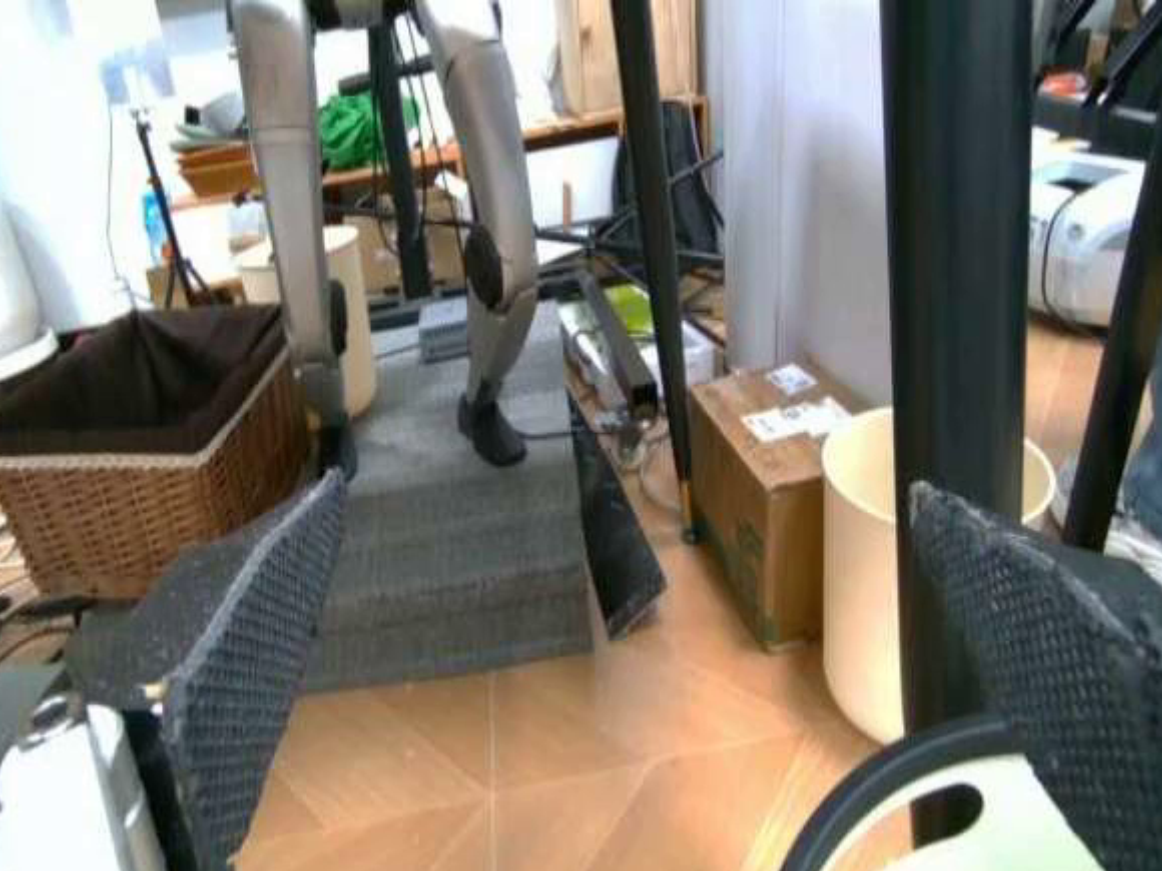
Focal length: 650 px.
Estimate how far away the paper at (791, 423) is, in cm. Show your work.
Physical size ≈ 13.7 cm
Endpoints: (752, 431), (847, 412)
Size in pixels = √((847 - 752)² + (431 - 412)²) = 97 px
Distance from the camera = focal length × physical size / size in pixels = 650 × 13.7 / 97 = 91.8 cm
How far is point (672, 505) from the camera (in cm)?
116.0
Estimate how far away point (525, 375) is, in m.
1.380
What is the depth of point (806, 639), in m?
0.887
